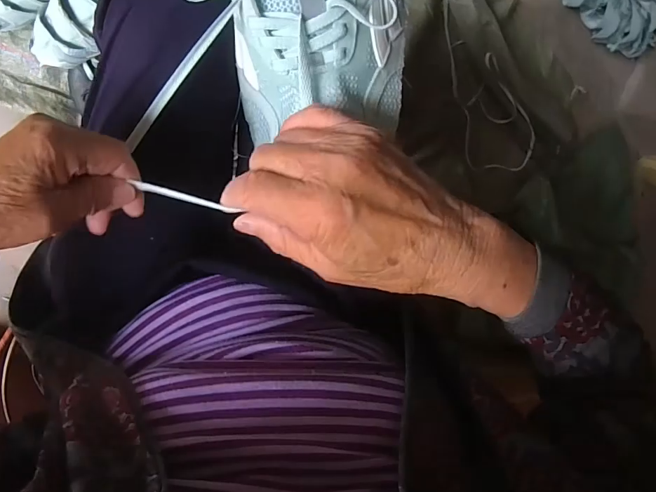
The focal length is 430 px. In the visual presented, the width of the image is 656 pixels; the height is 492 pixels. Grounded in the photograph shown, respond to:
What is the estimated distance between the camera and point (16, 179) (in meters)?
0.17

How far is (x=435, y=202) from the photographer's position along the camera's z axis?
0.730 feet

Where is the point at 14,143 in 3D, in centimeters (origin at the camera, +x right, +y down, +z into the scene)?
(-16.2, -5.6, 17.8)

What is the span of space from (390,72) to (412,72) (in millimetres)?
492

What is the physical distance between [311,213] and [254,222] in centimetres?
5.0

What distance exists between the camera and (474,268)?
22.3cm

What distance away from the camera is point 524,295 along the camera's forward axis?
0.23 meters

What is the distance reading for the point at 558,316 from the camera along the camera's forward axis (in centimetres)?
24.2

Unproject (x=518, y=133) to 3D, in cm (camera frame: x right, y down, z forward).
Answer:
(39.5, -22.8, 80.2)

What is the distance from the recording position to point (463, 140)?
0.80 metres

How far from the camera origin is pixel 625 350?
0.26 metres

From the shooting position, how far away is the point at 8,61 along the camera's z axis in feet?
1.78

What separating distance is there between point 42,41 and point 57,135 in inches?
18.00

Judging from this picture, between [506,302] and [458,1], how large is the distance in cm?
65.6

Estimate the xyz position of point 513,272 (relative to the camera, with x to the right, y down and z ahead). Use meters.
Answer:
(0.107, 0.014, 0.231)

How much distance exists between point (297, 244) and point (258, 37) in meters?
0.14

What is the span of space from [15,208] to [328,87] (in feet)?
0.64

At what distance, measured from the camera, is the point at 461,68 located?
2.459 feet
